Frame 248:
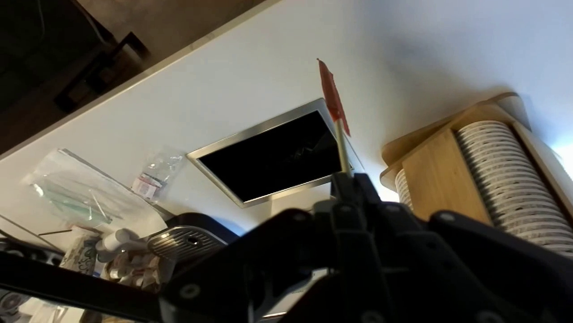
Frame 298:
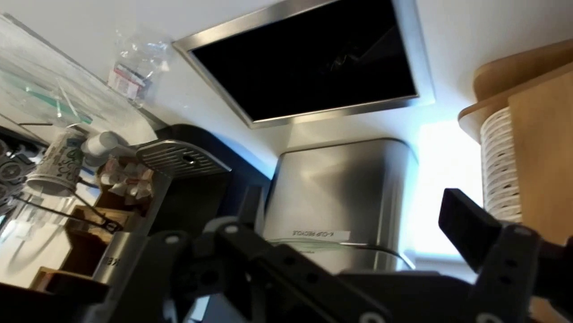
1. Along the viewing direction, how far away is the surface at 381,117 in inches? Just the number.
17.6
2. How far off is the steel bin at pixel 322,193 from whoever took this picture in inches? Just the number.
19.2
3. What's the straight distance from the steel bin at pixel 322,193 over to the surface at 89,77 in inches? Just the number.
15.8
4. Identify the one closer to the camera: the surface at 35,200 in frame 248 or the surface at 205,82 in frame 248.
surface at 205,82 in frame 248
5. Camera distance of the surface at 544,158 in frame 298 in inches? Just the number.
10.8
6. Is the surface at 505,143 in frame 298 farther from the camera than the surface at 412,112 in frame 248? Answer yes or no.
no
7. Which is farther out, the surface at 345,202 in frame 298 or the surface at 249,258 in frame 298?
surface at 345,202 in frame 298
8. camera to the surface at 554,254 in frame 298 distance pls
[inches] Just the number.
4.4
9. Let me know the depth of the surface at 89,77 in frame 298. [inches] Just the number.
20.1
